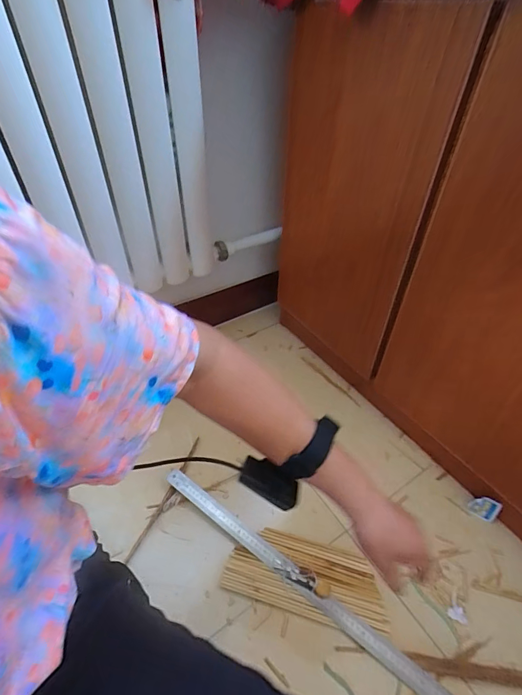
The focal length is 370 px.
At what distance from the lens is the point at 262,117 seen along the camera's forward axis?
838 millimetres

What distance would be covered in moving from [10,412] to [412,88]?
32.12 inches

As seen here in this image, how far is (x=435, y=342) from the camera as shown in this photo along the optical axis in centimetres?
72.1

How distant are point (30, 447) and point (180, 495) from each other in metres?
0.570

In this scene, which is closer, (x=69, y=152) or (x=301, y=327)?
(x=69, y=152)

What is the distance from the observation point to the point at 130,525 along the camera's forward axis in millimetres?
747

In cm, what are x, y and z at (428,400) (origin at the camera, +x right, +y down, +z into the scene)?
(34.1, 10.9, 74.4)

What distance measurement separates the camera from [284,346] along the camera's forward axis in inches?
41.53

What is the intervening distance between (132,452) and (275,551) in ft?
1.594

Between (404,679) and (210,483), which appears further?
(210,483)

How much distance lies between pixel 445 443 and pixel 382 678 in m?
0.402

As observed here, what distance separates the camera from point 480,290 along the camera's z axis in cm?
61.1

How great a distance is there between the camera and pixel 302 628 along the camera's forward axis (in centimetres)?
59.5

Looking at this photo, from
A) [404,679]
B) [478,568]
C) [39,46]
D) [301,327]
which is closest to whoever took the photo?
[39,46]

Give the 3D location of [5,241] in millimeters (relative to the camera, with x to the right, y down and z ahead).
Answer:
(-114, -47, 162)

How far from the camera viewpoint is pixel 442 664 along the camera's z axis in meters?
0.562

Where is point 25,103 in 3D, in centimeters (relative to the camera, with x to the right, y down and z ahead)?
(-32.1, -33.3, 49.9)

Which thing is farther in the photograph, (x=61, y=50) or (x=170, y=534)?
(x=170, y=534)

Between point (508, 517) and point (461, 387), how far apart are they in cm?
26.9

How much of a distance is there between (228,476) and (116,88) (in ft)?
2.313

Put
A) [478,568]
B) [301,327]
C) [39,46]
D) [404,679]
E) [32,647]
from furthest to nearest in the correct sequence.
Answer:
1. [301,327]
2. [478,568]
3. [404,679]
4. [39,46]
5. [32,647]

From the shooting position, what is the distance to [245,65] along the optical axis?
667 millimetres

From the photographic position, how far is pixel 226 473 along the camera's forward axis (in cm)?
77.1
